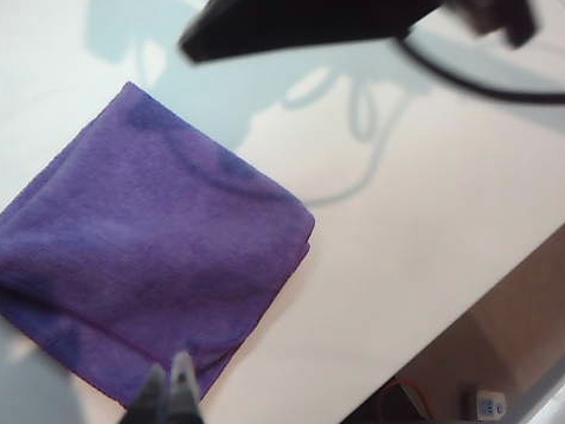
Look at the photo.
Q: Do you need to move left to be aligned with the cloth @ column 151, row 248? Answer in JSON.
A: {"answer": true}
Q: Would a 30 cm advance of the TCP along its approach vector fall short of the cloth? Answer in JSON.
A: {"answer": false}
